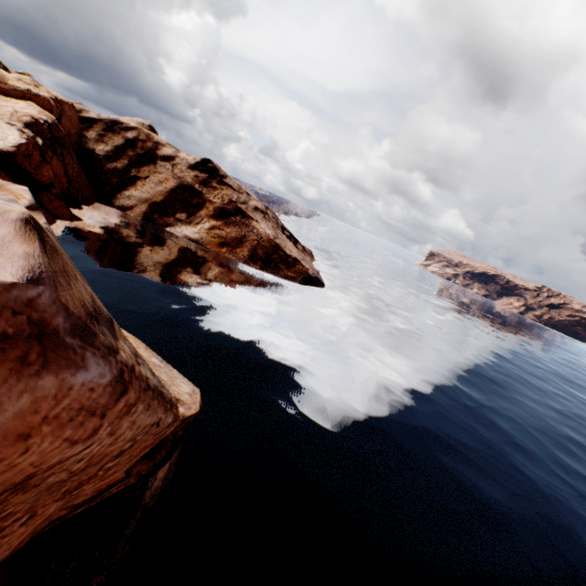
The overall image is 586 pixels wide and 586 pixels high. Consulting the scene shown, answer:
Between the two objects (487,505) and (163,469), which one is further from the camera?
(487,505)

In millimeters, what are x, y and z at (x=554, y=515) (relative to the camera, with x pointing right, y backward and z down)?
(13662, -15312, 11604)

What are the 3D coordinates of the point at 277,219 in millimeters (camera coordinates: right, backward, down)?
(-2378, -46125, -11603)

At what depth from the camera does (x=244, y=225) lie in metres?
36.7

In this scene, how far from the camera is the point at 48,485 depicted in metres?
4.51

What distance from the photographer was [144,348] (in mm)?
11875

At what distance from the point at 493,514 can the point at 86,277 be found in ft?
84.7

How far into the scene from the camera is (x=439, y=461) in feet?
51.8

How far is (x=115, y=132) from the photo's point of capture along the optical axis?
3634cm

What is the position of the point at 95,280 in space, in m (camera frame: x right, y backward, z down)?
(-12.75, -18.94, -0.80)

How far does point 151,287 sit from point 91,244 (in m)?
7.59

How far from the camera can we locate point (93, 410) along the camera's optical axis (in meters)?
4.42

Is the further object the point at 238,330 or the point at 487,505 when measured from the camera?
the point at 238,330

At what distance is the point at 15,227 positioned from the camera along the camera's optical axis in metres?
4.00

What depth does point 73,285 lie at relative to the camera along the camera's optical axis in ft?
15.1

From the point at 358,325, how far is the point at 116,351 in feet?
91.6

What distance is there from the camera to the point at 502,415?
2439 cm

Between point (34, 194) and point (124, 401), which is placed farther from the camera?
point (34, 194)

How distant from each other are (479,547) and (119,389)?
15.2 m

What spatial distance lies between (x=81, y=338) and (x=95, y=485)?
11.1 feet

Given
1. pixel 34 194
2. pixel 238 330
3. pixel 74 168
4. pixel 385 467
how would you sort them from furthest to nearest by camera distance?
1. pixel 74 168
2. pixel 34 194
3. pixel 238 330
4. pixel 385 467

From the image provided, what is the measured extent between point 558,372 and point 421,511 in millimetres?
53337

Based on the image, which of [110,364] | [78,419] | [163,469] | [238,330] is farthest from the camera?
[238,330]
